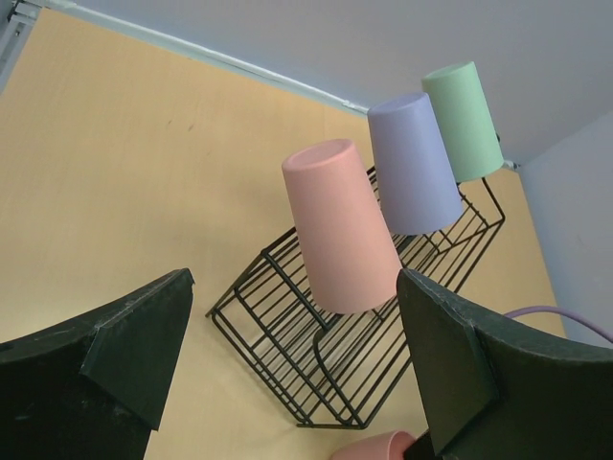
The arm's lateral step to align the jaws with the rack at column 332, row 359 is 4 centimetres to the right.
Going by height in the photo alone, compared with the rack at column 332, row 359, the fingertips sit higher.
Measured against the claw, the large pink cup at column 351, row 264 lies right.
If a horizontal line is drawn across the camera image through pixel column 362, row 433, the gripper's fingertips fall above it.
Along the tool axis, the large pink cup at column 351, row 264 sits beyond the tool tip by 9 centimetres.
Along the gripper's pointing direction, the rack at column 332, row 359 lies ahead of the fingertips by 13 centimetres.
